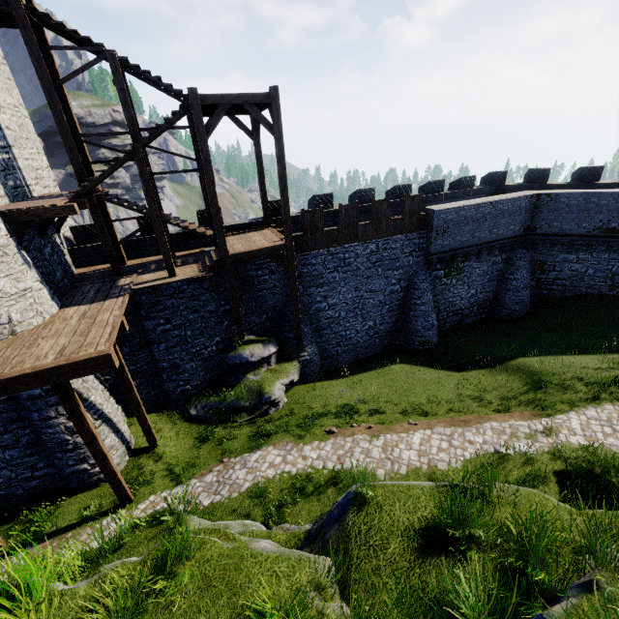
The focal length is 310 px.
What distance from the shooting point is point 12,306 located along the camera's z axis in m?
9.47

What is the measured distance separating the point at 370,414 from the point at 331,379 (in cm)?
411

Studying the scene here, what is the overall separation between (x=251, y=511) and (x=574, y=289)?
25.0m

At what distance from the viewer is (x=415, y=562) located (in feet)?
15.2

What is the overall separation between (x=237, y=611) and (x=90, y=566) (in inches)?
145

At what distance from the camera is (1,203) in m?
10.7

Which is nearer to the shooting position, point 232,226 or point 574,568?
point 574,568

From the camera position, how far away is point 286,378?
15953 mm

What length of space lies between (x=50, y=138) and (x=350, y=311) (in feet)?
305

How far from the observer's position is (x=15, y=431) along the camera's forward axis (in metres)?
10.1

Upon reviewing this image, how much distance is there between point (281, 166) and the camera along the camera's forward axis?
42.1ft

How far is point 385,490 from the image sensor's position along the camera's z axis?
582 cm

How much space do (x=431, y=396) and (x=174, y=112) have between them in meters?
16.5

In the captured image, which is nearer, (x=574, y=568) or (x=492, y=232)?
(x=574, y=568)

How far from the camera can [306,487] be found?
1038 centimetres

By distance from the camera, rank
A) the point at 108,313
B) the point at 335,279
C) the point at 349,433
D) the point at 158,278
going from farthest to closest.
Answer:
the point at 335,279
the point at 158,278
the point at 349,433
the point at 108,313

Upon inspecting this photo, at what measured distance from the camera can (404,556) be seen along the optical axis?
15.6ft

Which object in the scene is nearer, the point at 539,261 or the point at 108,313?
the point at 108,313

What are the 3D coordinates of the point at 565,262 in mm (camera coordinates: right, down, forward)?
(17603, -3228, 21297)

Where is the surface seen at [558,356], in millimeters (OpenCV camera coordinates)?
(13416, 2527, 16672)

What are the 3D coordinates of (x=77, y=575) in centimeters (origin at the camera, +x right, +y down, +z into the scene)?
(-422, 486, 564)

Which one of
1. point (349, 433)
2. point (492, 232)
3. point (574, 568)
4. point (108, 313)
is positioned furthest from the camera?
point (492, 232)

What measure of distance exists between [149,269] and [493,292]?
22.9 meters
